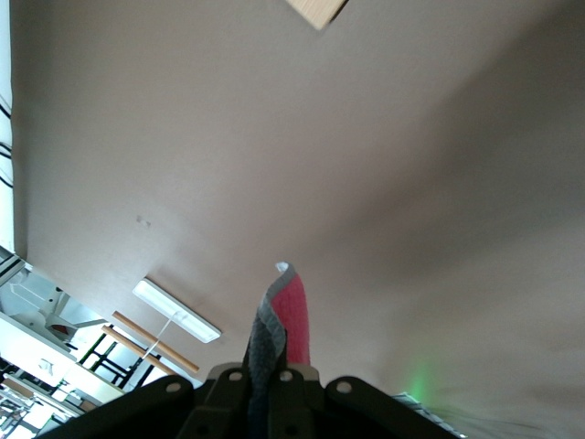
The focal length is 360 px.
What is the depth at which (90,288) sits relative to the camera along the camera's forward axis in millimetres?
1029

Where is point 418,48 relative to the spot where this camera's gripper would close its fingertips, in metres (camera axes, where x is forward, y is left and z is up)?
(0.153, -0.122, 0.216)

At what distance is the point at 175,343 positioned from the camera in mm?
1065

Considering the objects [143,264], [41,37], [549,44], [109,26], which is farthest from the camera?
[143,264]

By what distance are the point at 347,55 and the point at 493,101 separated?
0.466ft

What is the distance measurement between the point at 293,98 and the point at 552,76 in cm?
24.0

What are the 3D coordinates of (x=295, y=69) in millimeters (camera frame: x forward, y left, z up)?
(372, -1, 159)

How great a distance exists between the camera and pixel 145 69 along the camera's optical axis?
1.445 feet

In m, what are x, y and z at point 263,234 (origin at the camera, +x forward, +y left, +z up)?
(0.571, 0.050, -0.022)

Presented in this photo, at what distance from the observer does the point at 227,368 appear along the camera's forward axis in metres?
0.12

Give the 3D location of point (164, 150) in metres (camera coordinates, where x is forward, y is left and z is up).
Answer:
(0.526, 0.193, 0.105)

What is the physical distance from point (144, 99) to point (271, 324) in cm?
44.1

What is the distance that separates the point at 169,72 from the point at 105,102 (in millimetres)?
140

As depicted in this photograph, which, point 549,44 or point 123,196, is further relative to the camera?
point 123,196

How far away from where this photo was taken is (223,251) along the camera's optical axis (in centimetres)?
64.8

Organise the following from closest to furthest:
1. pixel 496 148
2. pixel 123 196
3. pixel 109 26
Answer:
pixel 496 148 → pixel 109 26 → pixel 123 196

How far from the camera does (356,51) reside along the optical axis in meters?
0.34

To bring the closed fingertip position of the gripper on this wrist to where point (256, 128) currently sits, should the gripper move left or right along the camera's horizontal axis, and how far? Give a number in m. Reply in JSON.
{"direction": "left", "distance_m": 0.037}

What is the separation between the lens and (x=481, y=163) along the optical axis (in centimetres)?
36.5

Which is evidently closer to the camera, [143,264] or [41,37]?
[41,37]

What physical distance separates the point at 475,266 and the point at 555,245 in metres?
0.09

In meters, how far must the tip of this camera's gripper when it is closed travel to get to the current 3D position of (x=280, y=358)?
0.04

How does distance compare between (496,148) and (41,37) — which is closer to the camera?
(496,148)

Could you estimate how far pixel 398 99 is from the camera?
0.35m

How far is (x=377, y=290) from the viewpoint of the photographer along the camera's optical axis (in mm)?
560

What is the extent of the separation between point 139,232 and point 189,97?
1.215 ft

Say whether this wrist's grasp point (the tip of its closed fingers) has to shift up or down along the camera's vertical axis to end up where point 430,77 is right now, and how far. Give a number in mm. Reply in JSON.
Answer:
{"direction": "up", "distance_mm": 194}
